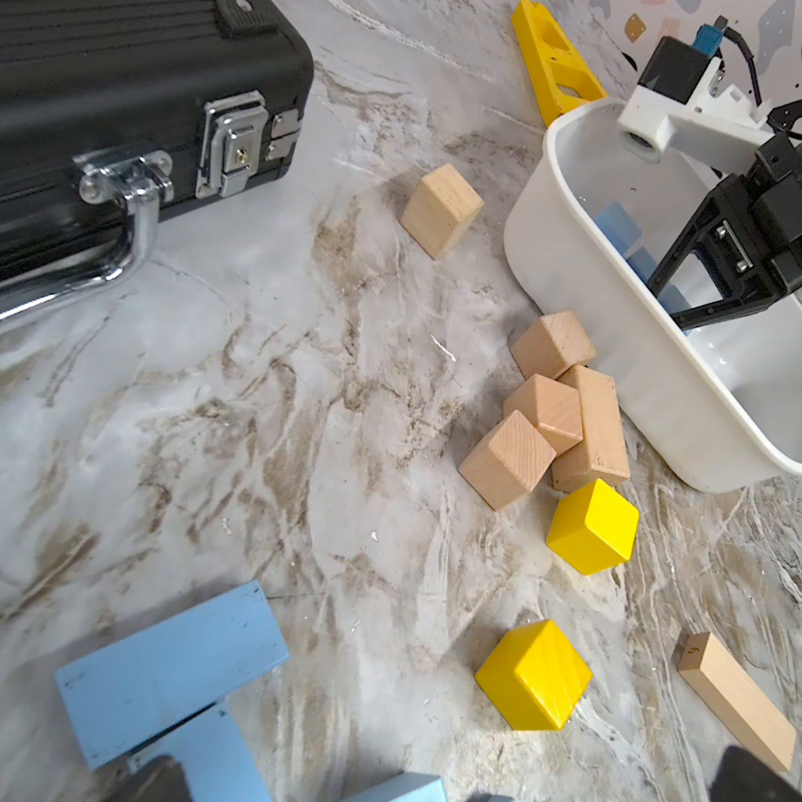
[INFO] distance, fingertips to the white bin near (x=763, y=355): 417 millimetres
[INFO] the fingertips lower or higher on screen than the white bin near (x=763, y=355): lower
